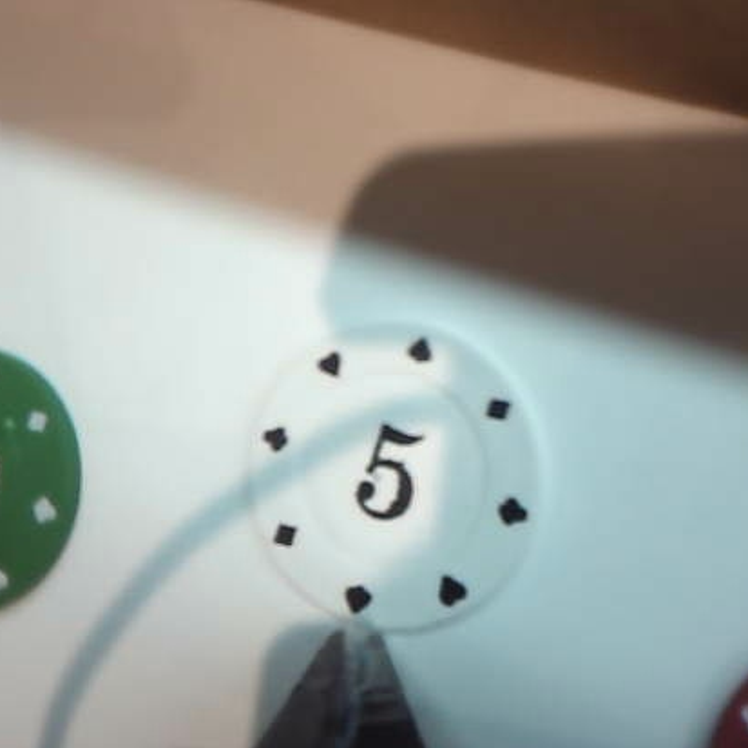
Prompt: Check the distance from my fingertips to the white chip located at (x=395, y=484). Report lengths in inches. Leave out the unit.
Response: 0.7

